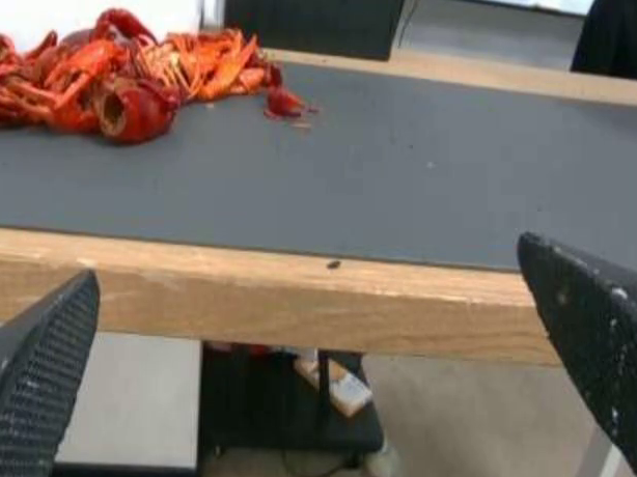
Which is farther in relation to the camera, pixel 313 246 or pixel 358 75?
pixel 358 75

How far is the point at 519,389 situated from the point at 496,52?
6.284ft

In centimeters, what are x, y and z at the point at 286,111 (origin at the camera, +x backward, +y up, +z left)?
(-36.3, 6.9, 2.3)

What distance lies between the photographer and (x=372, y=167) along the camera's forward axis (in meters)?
0.305

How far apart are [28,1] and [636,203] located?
437mm

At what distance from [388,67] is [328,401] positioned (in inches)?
31.16

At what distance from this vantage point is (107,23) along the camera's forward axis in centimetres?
35.8

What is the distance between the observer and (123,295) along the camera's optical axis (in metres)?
0.178

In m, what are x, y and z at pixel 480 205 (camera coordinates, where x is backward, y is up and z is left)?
(-0.280, 0.013, -0.086)

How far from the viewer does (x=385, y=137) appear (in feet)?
1.204

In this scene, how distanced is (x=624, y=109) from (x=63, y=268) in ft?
2.142

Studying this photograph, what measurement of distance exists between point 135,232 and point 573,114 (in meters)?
0.503

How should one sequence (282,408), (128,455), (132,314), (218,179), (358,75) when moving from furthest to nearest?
(282,408) > (128,455) > (358,75) > (218,179) > (132,314)

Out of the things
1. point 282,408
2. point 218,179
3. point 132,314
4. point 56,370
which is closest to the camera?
point 56,370

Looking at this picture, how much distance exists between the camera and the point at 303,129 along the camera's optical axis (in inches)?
13.78

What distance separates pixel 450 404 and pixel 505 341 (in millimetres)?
1337

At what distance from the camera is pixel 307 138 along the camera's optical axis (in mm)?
333

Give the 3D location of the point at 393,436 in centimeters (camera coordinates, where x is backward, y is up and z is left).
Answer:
(-133.3, -38.1, -19.0)

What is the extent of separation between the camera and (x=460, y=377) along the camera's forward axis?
62.06 inches

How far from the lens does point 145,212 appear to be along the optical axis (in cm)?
21.1

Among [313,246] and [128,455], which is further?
[128,455]

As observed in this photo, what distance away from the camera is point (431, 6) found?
290.6 centimetres

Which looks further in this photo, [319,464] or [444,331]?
[319,464]
